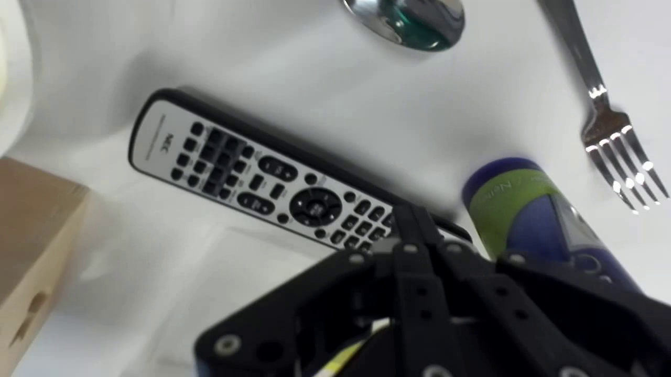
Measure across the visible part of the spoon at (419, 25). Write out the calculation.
Actual size ~ 4.3 cm
Opposite edges: (365, 25), (464, 25)
Size in the image = 464 - 365 = 99 px
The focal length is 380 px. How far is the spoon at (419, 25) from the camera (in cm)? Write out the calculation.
Depth = focal length * actual size / size in the image = 380 * 4.3 / 99 = 16.5 cm
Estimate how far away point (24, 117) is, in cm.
13.1
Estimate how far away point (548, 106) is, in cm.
21.5
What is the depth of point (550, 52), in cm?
19.6
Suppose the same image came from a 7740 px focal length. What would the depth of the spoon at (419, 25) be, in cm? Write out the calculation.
Depth = focal length * actual size / size in the image = 7740 * 4.3 / 99 = 336.2 cm
